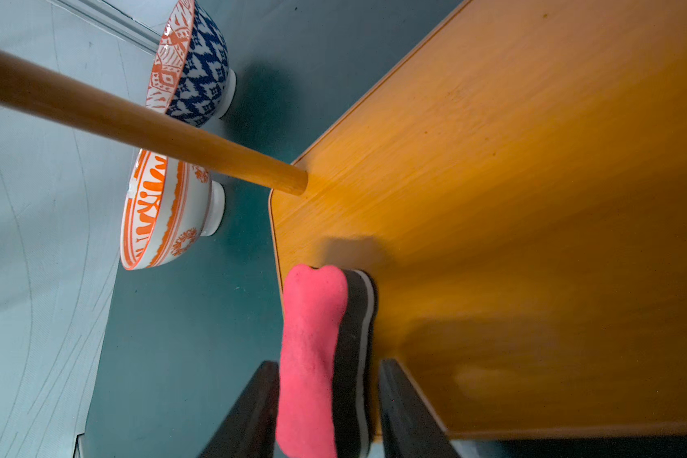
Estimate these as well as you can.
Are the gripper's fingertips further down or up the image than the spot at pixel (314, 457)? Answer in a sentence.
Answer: In the image, the gripper's fingertips appear further up.
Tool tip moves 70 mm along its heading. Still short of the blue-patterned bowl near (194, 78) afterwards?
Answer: yep
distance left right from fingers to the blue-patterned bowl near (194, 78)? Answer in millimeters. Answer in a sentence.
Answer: To be in line with the blue-patterned bowl near (194, 78), the fingertips should slide 105 mm left.
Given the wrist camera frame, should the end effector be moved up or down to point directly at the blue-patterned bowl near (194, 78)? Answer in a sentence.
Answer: In my own camera frame, to point at the blue-patterned bowl near (194, 78) I have to go up.
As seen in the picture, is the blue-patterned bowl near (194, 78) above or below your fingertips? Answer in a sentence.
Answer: The blue-patterned bowl near (194, 78) appears above the fingertips in the picture.
